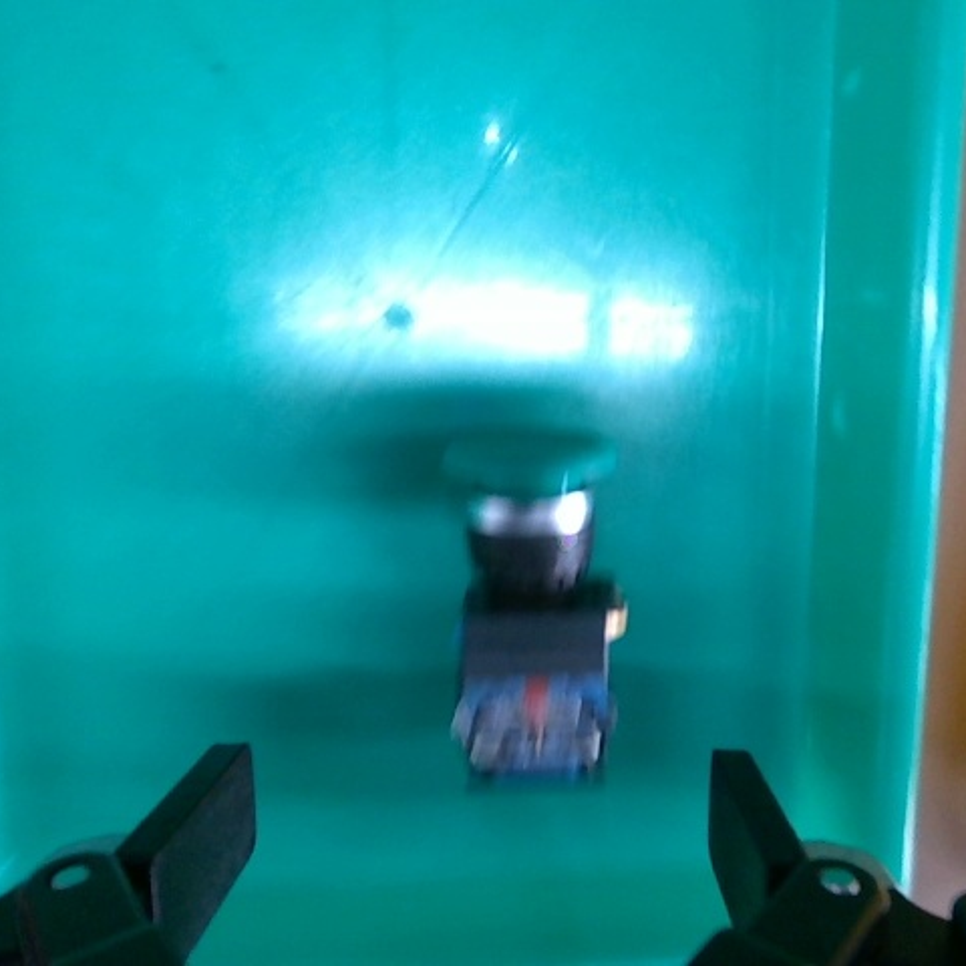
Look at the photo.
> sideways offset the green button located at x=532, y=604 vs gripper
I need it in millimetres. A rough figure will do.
right 9
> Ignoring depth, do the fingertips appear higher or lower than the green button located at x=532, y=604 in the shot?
lower
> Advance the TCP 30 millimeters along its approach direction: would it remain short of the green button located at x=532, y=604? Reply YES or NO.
NO
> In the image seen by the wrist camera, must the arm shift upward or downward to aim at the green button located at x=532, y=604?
up
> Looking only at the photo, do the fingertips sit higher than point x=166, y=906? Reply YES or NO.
YES
